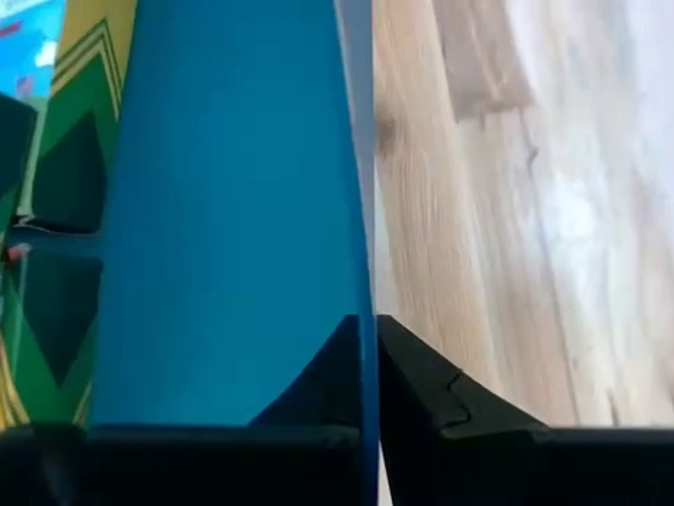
> If I'm looking through this camera, how far away is the spot at x=510, y=274 (metres)?
Roughly 0.23 m.
> At what distance from the camera does the spot at x=503, y=87 appear (metres)?
Around 0.24 m.
> What depth does the camera see the spot at x=450, y=286 at (metres)?
The camera is 0.24 m from the spot at x=450, y=286.
